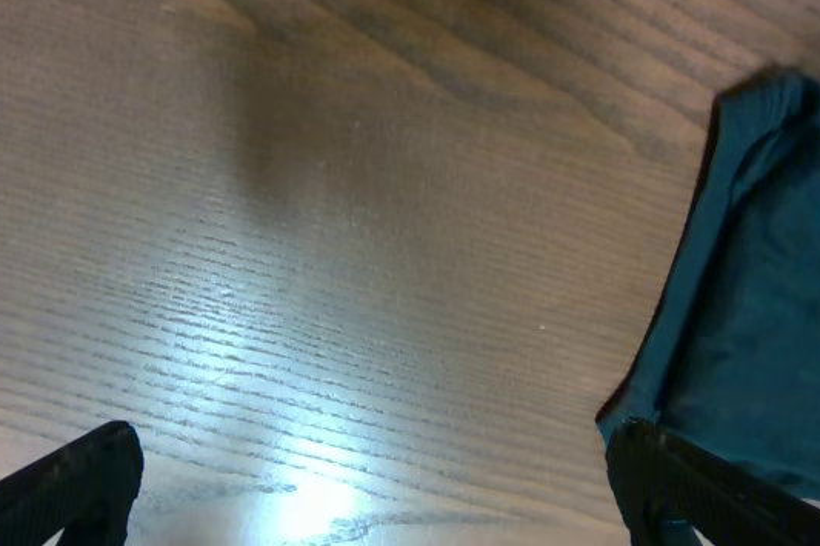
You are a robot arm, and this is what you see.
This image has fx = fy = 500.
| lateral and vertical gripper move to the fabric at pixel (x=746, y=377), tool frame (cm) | 18 right and 8 down |
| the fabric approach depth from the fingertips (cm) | 13 |
